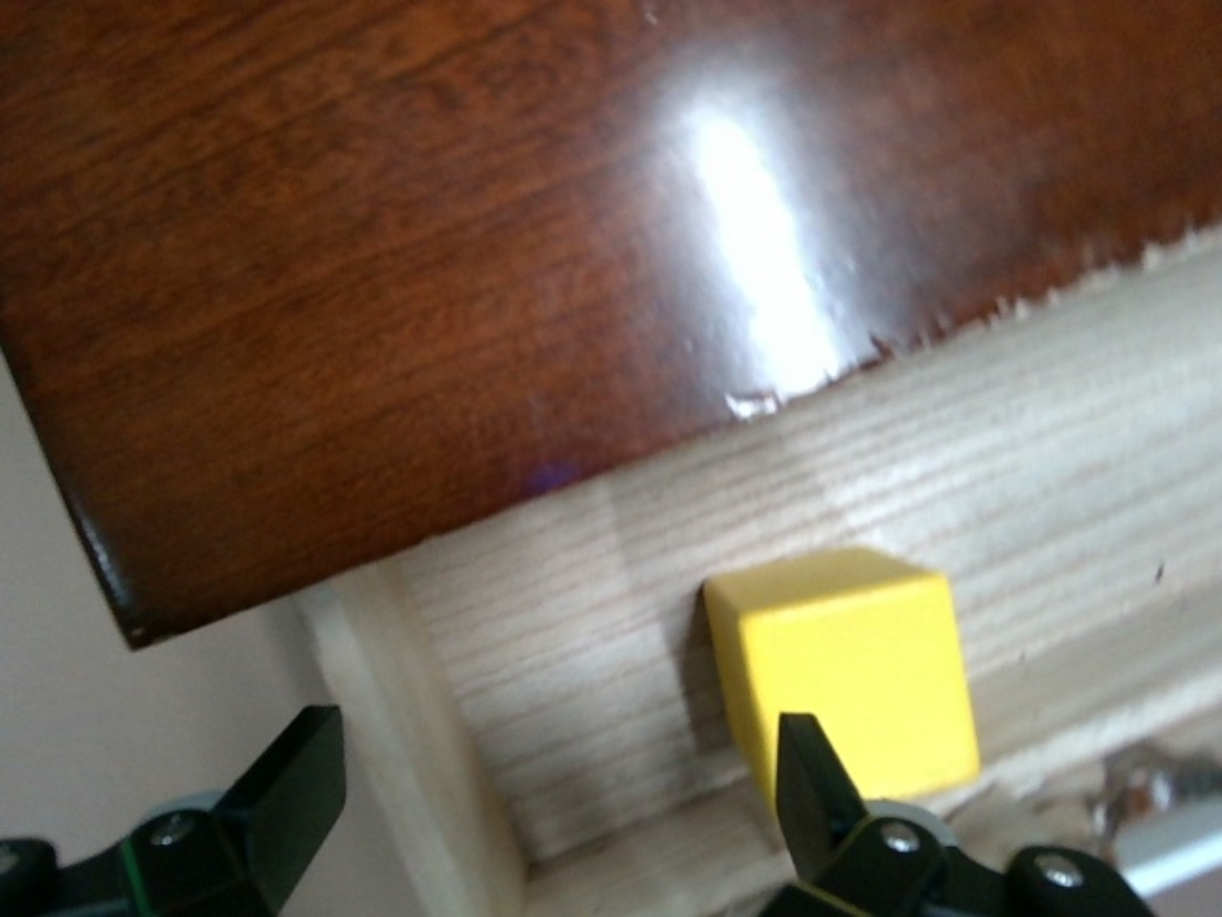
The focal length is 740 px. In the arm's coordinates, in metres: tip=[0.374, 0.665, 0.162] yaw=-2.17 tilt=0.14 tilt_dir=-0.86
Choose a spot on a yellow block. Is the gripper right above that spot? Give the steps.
Yellow block: pixel (842, 639)
Where the gripper would land: (570, 674)
Offset right in the picture ≈ 0.063 m
Offset up in the picture ≈ 0.018 m
Picture right, in the arm's axes = (cos(yaw), sin(yaw)) = (cos(-2.17), sin(-2.17)) = (-0.564, -0.826)
Picture up, in the arm's axes = (-sin(yaw), cos(yaw)) = (0.826, -0.564)
Move = offset right × picture right + offset up × picture up = 0.063 × (-0.564, -0.826) + 0.018 × (0.826, -0.564) = (-0.021, -0.062) m
New position = tip + move = (0.374, 0.665) + (-0.021, -0.062) = (0.353, 0.603) m
Distance to move = √((-0.021)² + (-0.062)²) = 0.065 m
Lined up (within 0.02 m)? 0.065 ≥ 0.02, so no
